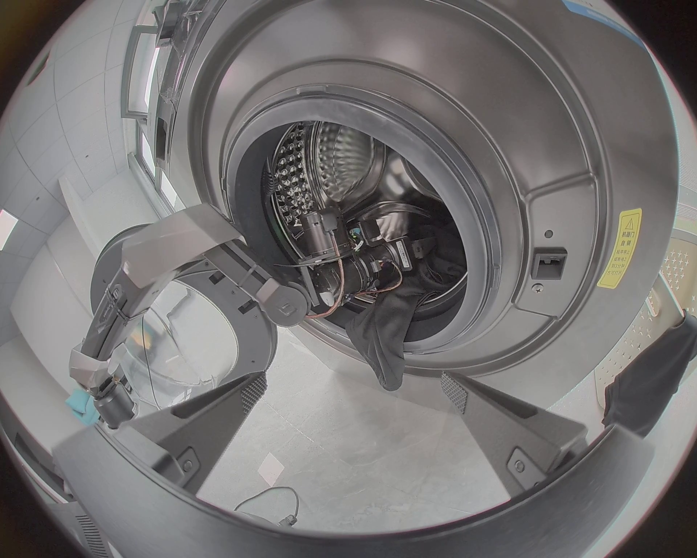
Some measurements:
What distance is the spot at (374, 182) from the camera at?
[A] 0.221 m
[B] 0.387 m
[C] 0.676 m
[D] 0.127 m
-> B
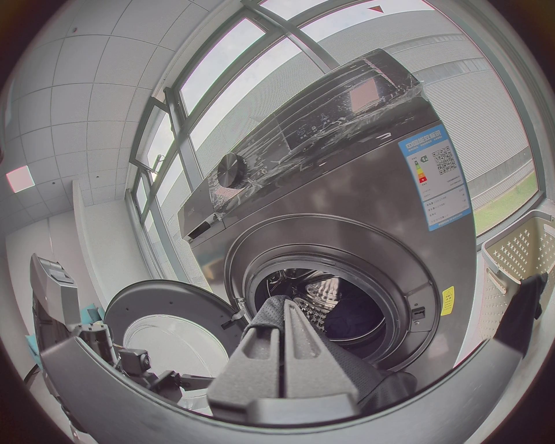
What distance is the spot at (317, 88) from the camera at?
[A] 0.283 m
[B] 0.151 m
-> B
